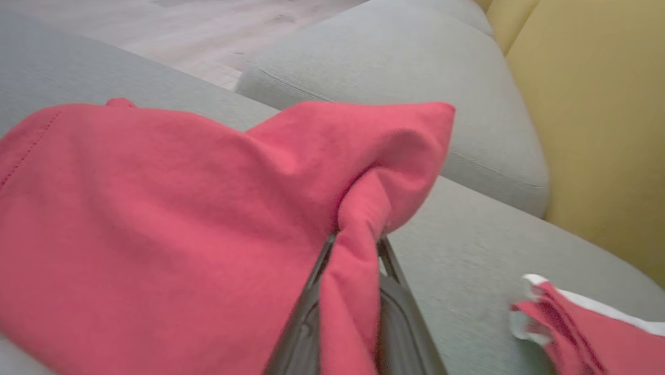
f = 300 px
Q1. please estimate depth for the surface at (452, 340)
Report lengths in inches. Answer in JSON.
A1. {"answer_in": 6.5}

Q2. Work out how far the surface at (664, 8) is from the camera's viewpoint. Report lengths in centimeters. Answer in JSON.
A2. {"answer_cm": 44.6}

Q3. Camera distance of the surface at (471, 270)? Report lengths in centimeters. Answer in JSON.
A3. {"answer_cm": 21.5}

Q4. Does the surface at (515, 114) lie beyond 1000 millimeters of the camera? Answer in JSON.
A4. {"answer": false}

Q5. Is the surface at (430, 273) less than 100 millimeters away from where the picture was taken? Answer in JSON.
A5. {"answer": false}

